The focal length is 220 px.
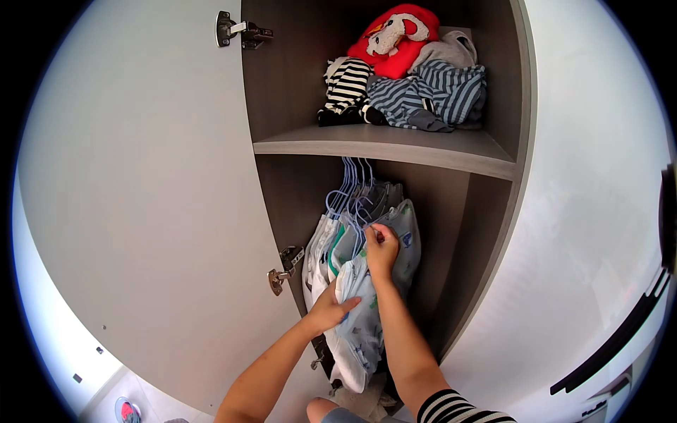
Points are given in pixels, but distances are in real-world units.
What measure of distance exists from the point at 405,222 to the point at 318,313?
325mm

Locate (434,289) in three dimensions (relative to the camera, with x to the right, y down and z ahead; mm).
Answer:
(415, 326, 921)

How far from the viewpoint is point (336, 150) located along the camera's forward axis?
0.743 ft

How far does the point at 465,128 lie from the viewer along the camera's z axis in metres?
0.332

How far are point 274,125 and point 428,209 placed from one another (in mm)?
605

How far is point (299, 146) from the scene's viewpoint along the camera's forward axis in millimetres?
248

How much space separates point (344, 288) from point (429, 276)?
62.1 cm

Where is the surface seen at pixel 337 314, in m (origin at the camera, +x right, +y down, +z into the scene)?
(-0.016, 0.175, 0.375)

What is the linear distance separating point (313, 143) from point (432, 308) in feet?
3.348

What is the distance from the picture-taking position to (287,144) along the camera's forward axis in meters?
0.254

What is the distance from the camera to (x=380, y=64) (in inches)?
14.50

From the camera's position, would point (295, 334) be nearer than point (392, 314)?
Yes

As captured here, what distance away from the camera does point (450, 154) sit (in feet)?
0.565

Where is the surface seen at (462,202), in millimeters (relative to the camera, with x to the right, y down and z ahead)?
(419, -61, 703)

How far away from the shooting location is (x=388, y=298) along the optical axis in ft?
1.286

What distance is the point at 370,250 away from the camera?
452mm

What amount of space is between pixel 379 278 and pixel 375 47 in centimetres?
48.3

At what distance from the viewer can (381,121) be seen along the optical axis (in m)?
0.334

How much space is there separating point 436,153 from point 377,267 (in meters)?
0.298
